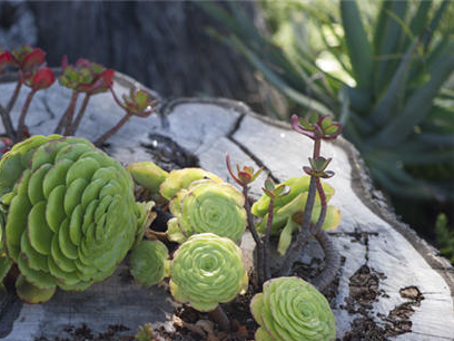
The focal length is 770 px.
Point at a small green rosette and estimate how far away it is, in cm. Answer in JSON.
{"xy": [63, 213], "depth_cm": 62.1}
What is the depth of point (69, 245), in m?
0.620
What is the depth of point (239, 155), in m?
0.826
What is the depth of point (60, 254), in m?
0.619
